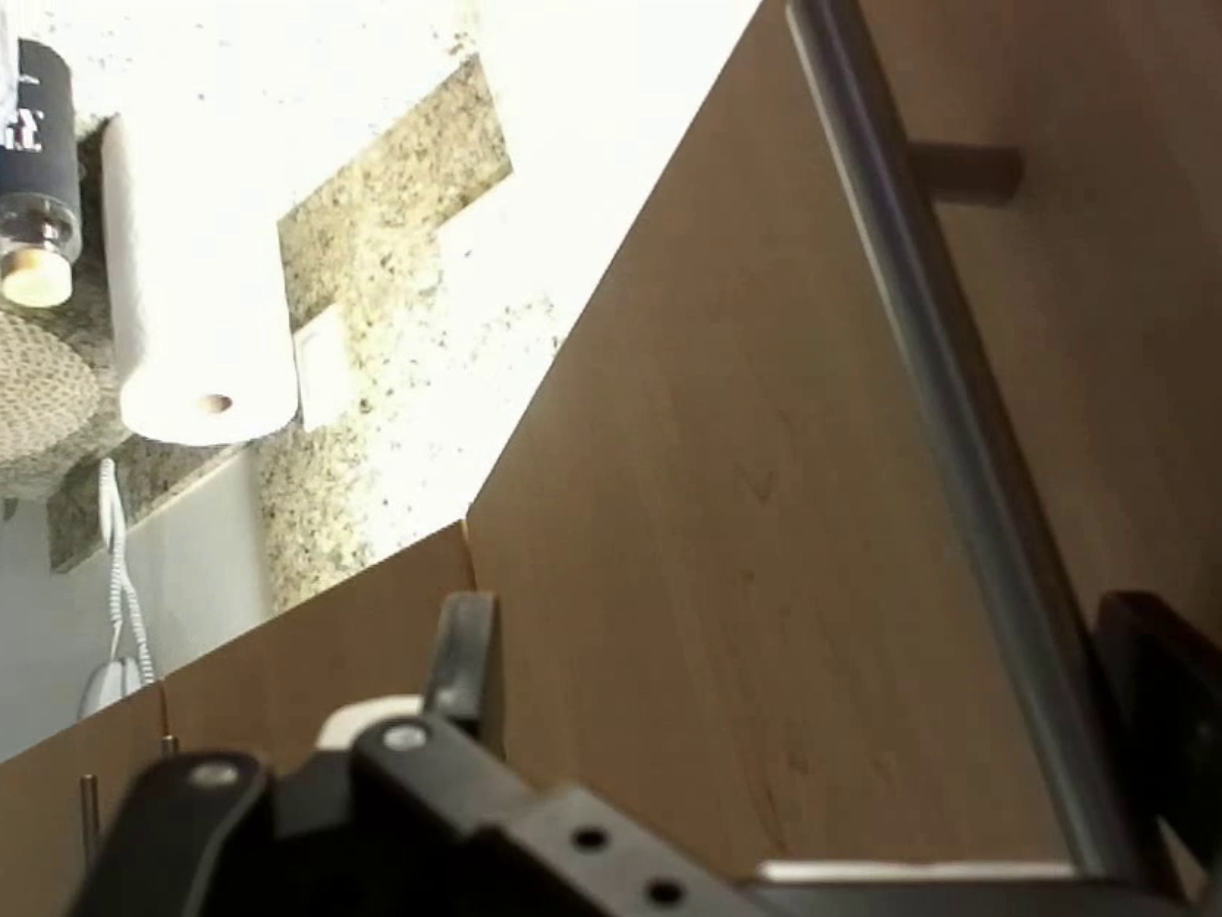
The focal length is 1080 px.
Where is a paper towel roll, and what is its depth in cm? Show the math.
Position in the image: (197, 273)
Edge pixels: (181, 102), (212, 444)
Size in the image = sqrt((212 - 181)^2 + (444 - 102)^2) = 343 px
Actual size: about 32.4 cm
Depth = focal length * actual size / size in the image = 1080 * 32.4 / 343 = 102.0 cm
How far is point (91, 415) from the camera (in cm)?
127.4
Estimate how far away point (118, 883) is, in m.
0.092
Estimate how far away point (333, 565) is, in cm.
106.6
